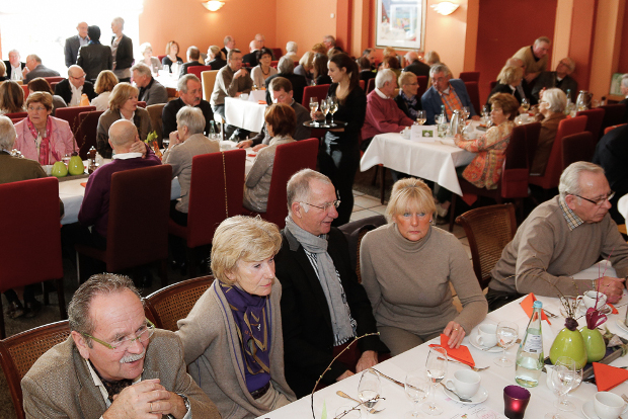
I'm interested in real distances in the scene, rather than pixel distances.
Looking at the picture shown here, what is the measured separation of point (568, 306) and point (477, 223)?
41.8 inches

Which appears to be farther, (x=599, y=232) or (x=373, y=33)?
(x=373, y=33)

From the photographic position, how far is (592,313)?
208 cm

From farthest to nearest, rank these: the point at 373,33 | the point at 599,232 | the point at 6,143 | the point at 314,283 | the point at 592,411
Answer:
the point at 373,33, the point at 6,143, the point at 599,232, the point at 314,283, the point at 592,411

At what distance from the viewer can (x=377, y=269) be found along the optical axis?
2605 millimetres

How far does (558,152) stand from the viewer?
5414 millimetres

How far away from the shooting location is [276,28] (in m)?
14.4

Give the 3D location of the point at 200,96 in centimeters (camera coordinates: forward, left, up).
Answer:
(582, 113, 112)

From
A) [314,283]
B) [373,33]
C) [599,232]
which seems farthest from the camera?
[373,33]

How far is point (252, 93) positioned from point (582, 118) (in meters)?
3.86

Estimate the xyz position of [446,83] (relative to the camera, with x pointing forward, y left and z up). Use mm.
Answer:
(6492, -1460, 1393)

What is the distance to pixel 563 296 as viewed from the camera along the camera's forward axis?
251 cm

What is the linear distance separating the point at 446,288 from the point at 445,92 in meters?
4.38

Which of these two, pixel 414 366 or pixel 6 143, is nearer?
pixel 414 366

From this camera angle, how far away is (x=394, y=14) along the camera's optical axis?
11.1 metres

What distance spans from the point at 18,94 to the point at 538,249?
462 centimetres

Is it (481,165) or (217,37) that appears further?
(217,37)

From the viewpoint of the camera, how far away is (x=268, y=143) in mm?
4895

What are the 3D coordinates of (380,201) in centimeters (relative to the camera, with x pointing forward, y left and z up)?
(612, -69, 8)

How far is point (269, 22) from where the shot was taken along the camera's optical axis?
562 inches

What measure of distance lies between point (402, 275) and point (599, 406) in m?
0.99

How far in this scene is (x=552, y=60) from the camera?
908 cm

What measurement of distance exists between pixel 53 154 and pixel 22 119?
40cm
